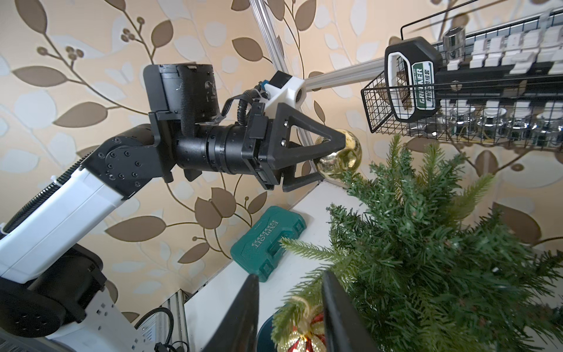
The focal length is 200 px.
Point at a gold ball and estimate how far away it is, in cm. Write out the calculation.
Location: (344, 160)
Edges: (326, 177), (356, 137)
Size in pixels = √((356 − 326)² + (177 − 137)²) = 50 px
Physical size ≈ 5.6 cm
Distance = focal length × physical size / size in pixels = 200 × 5.6 / 50 = 22.4 cm
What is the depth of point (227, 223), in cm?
80.7
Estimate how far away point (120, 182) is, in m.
0.23
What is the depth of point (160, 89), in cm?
21.3
